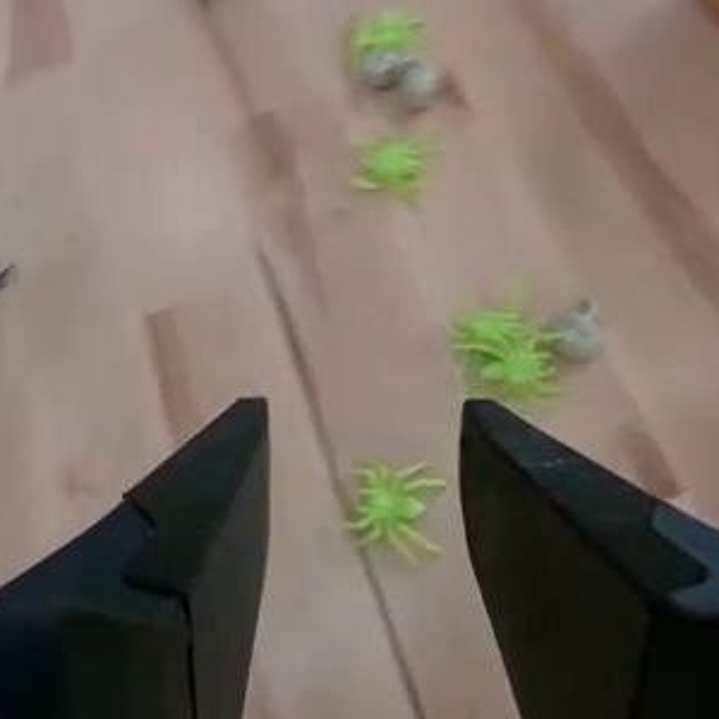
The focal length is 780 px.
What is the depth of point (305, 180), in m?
0.272
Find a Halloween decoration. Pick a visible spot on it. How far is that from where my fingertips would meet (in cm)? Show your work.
Where the fingertips would meet: pixel (382, 441), depth ≈ 10.9 cm
Halloween decoration: pixel (389, 502), depth ≈ 21.8 cm
Ahead = object depth - fingertip depth = 21.8 - 10.9 = 10.9 cm
Right of the fingertips ≈ 1.2 cm
Down from the fingertips ≈ 3.6 cm
Straight-line distance = √(ahead² + right² + down²) = √(10.9² + 1.2² + 3.6²) = 11.5 cm
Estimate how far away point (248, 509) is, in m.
0.081
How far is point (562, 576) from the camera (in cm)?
7.5
